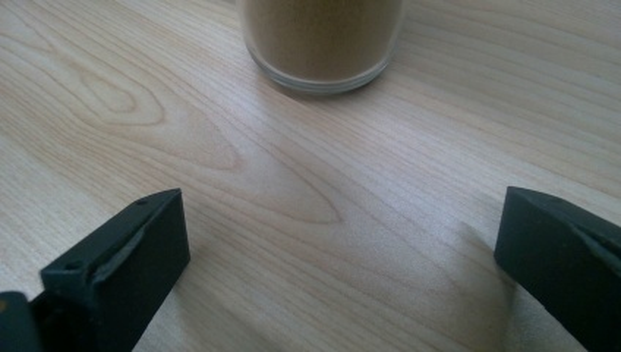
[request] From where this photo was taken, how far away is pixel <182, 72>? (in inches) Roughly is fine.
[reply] Approx. 4 inches
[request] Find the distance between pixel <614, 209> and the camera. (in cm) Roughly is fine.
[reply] Approx. 8 centimetres
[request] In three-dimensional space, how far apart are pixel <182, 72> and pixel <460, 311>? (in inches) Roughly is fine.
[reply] Approx. 4 inches
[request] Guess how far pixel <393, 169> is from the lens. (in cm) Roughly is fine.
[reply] Approx. 8 centimetres
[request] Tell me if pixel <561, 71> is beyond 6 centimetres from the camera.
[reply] Yes
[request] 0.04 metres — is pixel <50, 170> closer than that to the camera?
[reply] No
